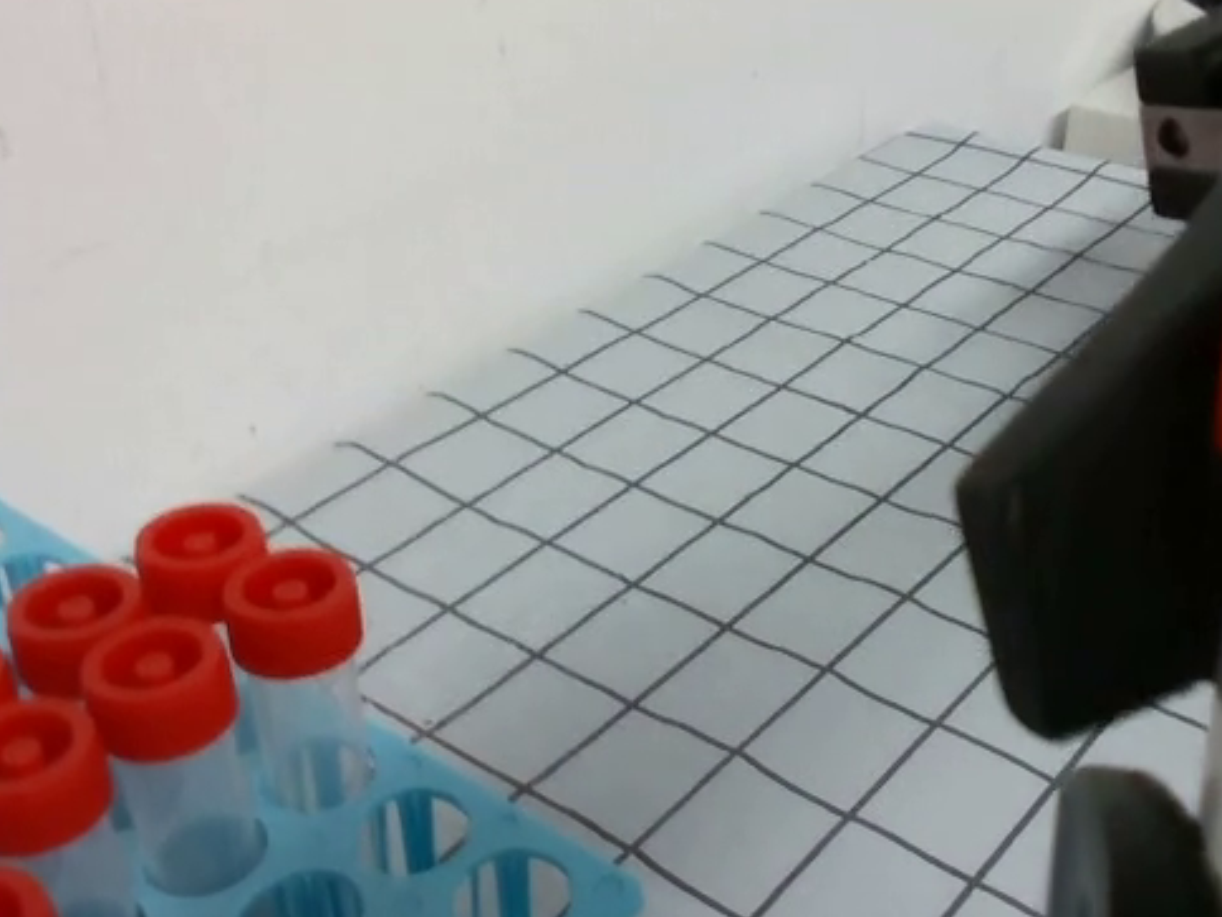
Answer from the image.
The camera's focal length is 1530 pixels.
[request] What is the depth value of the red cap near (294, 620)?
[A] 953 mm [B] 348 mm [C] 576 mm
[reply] B
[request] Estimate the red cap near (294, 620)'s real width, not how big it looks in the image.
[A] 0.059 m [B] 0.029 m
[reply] B
